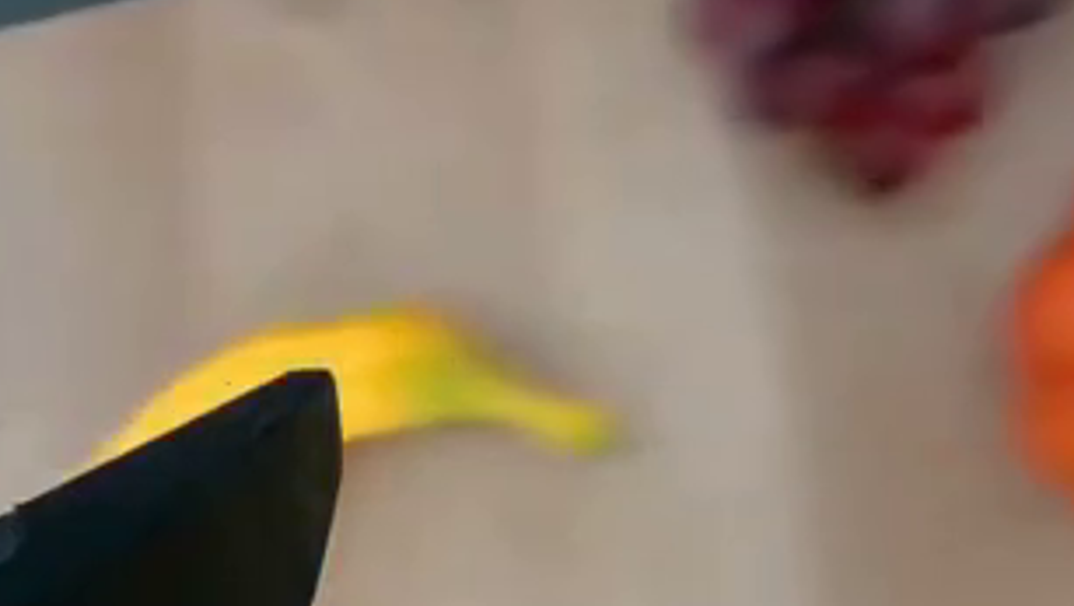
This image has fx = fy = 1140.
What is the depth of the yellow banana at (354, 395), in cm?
24.9
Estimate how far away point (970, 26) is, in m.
0.231
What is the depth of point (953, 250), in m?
0.254
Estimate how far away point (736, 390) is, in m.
0.257
